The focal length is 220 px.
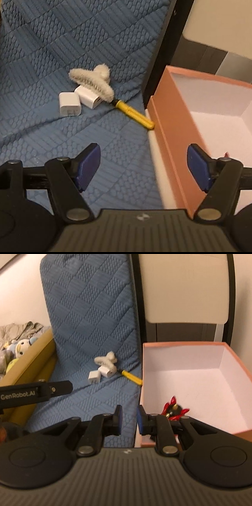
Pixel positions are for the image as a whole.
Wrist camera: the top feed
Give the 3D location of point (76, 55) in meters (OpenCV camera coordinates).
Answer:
(-0.112, -0.151, 0.468)

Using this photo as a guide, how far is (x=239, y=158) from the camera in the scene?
507 mm

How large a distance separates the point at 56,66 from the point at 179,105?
28.4cm

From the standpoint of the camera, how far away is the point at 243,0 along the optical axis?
0.39 meters

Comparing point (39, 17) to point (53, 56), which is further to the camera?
point (53, 56)

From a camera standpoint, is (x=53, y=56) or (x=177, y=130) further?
(x=53, y=56)

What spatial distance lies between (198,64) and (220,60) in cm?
11.8

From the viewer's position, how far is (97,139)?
44.4 centimetres

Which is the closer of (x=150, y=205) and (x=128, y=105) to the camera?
(x=150, y=205)

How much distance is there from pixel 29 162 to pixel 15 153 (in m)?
0.03

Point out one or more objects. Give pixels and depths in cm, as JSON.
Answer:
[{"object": "blue quilted cushion", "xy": [49, 100], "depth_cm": 47.4}, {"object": "yellow pen", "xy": [134, 115], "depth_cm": 50.2}, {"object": "fuzzy beige hair clip", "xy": [91, 83], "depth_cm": 47.7}, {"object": "pink open box", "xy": [231, 118], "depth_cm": 60.9}]

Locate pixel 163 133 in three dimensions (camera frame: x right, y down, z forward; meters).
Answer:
(0.075, 0.016, 0.453)

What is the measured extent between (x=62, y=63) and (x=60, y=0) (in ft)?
0.47

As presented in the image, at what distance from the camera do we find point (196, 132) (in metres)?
0.34

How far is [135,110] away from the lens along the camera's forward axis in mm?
506

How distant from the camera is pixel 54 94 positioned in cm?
48.7

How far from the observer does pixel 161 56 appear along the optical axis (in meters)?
0.48

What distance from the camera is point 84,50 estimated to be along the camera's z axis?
0.46 metres
